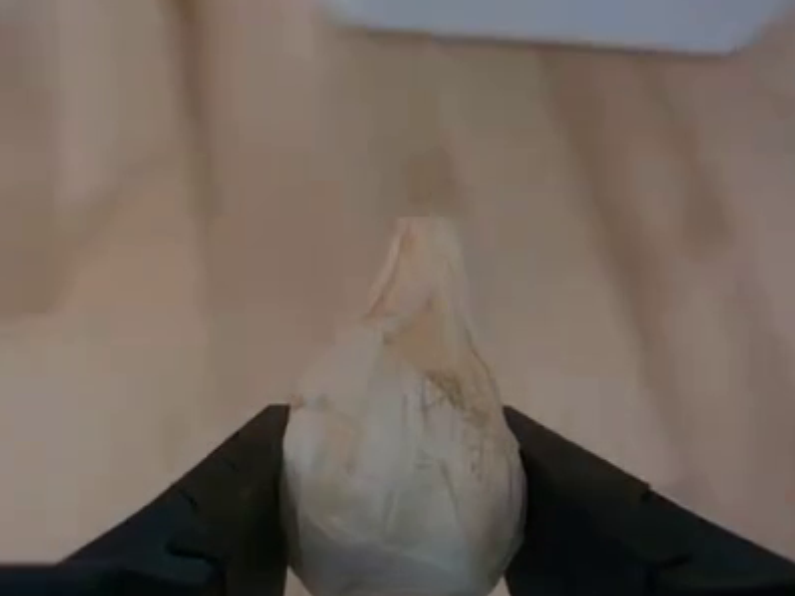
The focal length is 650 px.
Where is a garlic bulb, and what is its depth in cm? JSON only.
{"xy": [404, 482], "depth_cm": 8.2}
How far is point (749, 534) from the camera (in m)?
0.19
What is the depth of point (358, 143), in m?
0.23
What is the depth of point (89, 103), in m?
0.23
